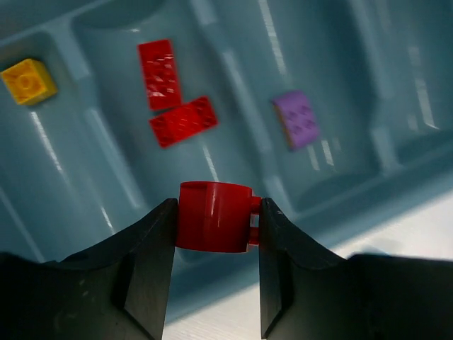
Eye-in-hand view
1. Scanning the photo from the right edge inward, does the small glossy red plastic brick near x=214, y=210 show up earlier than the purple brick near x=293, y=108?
No.
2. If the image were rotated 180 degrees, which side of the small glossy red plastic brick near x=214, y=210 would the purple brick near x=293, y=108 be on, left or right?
Left.
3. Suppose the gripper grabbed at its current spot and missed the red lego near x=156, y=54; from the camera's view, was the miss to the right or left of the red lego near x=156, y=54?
Right.
